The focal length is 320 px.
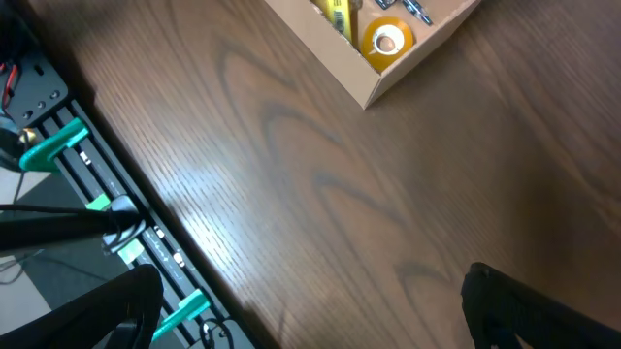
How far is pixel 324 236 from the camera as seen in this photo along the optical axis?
35.5 cm

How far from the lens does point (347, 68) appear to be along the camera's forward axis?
308mm

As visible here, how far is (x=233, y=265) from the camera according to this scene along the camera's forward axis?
0.354 meters

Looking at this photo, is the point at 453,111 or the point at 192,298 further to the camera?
the point at 453,111

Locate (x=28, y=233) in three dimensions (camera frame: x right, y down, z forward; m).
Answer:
(-0.192, 0.041, 0.215)

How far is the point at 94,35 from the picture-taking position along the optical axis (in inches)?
14.96

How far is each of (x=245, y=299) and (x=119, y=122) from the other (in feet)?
0.832

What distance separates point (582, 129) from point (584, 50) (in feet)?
0.305

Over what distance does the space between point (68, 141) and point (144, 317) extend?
0.349m

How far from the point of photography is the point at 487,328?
81 millimetres

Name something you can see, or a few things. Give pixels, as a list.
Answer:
- box (412,59)

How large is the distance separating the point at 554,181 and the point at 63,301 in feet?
1.880

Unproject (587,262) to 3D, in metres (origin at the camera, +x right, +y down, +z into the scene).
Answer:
(0.309, 0.099, 0.345)

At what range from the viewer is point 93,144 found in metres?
0.351

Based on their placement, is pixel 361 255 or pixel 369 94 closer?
pixel 369 94

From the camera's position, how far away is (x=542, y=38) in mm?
365

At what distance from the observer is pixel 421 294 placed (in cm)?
34.7

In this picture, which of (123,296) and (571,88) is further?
(571,88)
